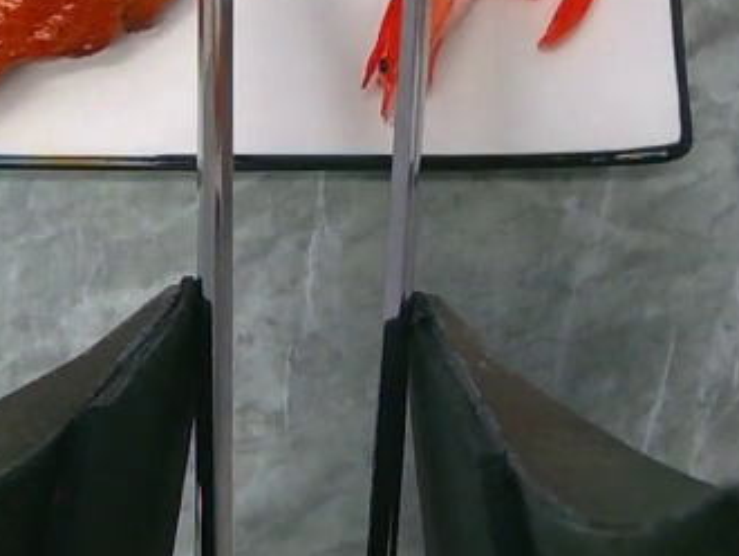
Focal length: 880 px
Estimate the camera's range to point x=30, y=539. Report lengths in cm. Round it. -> 7 centimetres
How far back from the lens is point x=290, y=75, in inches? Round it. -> 9 inches
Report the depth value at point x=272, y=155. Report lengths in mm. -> 216 millimetres
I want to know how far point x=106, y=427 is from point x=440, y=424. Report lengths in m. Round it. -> 0.04 metres
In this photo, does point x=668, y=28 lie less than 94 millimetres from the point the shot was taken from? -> No
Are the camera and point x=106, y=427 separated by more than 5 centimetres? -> Yes
